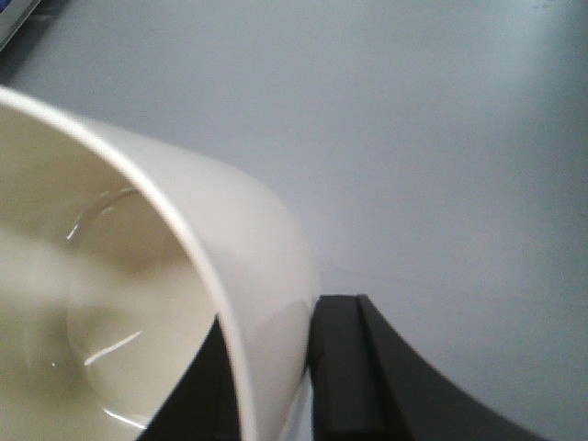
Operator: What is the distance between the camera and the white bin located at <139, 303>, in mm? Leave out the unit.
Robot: 163
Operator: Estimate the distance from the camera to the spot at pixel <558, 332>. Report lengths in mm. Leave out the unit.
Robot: 1049
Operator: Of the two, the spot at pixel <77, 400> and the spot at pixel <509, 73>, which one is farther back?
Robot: spot at pixel <509, 73>
